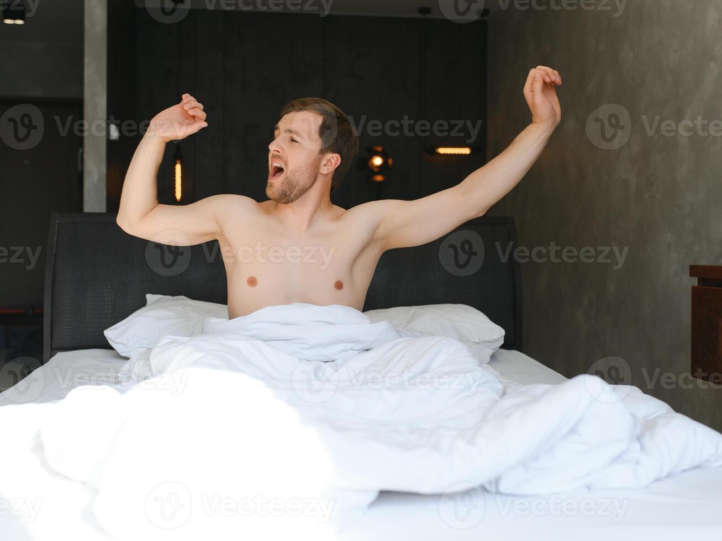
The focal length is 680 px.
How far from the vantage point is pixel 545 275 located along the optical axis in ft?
13.5

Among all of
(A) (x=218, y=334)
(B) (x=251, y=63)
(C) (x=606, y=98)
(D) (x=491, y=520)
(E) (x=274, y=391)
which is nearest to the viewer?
(D) (x=491, y=520)

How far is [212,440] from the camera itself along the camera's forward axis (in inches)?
37.2

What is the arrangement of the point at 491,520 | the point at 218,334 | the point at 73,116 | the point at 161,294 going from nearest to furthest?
the point at 491,520
the point at 218,334
the point at 161,294
the point at 73,116

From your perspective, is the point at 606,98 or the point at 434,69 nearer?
the point at 606,98

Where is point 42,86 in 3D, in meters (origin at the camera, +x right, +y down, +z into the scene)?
(-2.86, -1.65, 6.10)

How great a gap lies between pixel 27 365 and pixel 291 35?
118 inches

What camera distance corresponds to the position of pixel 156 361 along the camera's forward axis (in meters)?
1.33

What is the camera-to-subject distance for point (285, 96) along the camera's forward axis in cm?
498

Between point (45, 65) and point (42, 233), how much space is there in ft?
4.99

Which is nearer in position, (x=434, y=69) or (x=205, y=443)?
(x=205, y=443)

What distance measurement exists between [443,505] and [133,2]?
470 cm

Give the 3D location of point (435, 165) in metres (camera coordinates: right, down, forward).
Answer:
(0.56, -0.78, 5.11)

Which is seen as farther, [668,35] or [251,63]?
[251,63]

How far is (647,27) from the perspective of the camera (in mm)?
2961

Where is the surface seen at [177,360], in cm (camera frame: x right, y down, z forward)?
(-34, 16, 124)

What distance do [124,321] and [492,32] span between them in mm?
3908

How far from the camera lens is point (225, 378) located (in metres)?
1.06

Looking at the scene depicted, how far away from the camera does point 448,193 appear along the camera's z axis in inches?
69.2

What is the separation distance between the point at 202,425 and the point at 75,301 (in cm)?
178

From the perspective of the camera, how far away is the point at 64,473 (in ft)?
3.36

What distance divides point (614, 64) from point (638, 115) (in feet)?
1.24

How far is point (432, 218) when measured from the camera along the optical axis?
1780 millimetres
